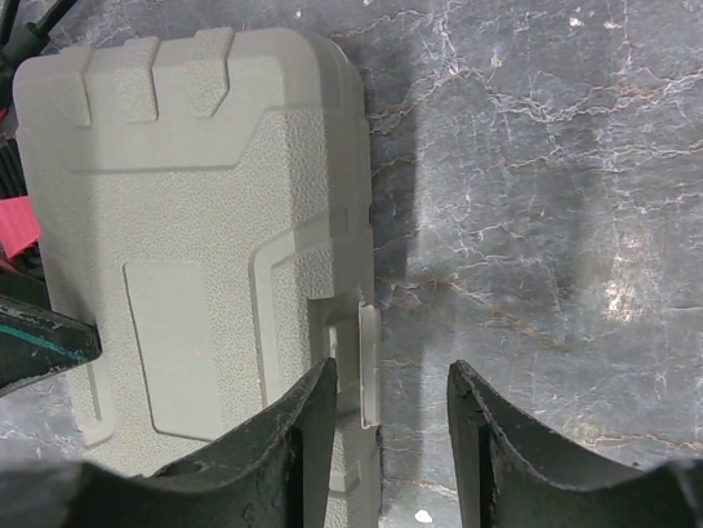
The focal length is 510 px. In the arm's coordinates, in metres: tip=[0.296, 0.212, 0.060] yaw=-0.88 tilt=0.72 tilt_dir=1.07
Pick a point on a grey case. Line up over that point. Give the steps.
Grey case: pixel (198, 173)
Going straight down, the gripper lands at: (430, 329)
Error right in the picture ≈ -0.062 m
Error up in the picture ≈ 0.057 m
Picture right, in the arm's axes = (cos(yaw), sin(yaw)) = (cos(-0.88), sin(-0.88)) = (0.637, -0.771)
Picture up, in the arm's axes = (-sin(yaw), cos(yaw)) = (0.771, 0.637)
Move = error right * picture right + error up * picture up = -0.062 * (0.637, -0.771) + 0.057 * (0.771, 0.637) = (0.004, 0.084) m
Target = tip + move = (0.296, 0.212) + (0.004, 0.084) = (0.300, 0.296) m
Length of the move = sqrt(0.004^2 + 0.084^2) = 0.084 m
Lined up before moving (within 0.02 m)? 0.084 >= 0.02, so no
